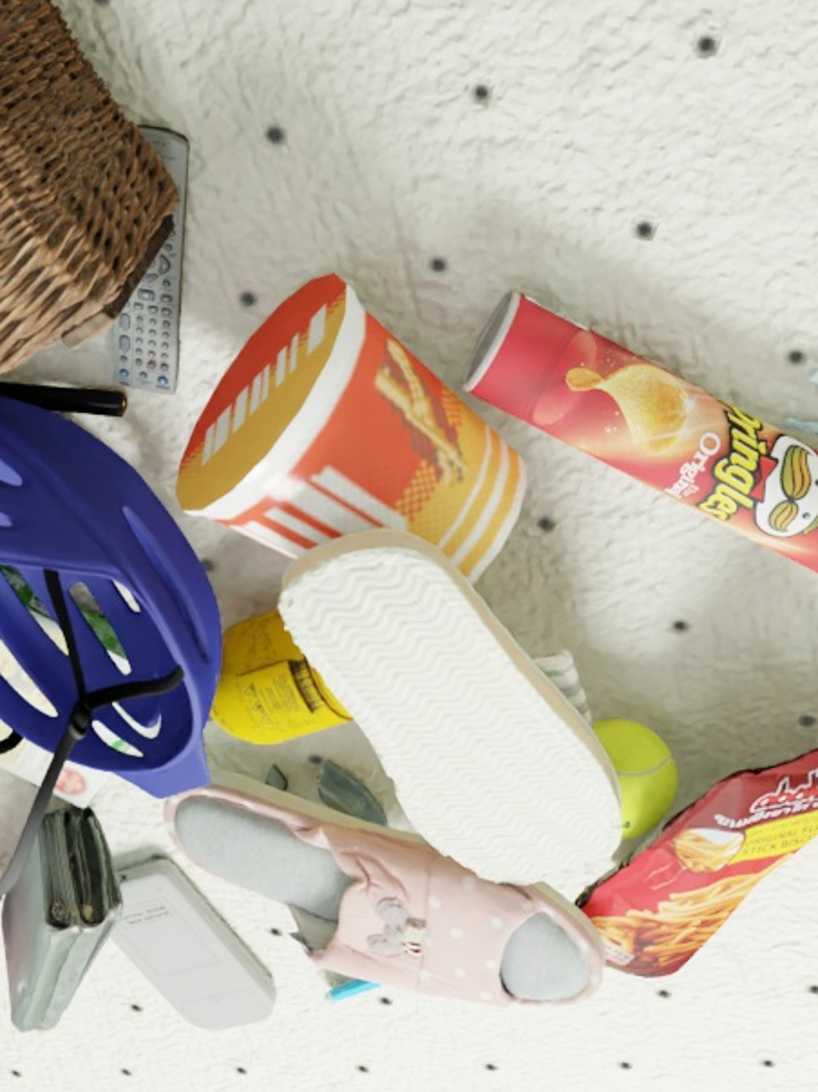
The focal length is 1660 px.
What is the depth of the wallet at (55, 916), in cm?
105.0
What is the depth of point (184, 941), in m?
1.10
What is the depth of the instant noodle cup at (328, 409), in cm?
76.7
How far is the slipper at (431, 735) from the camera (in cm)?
79.7
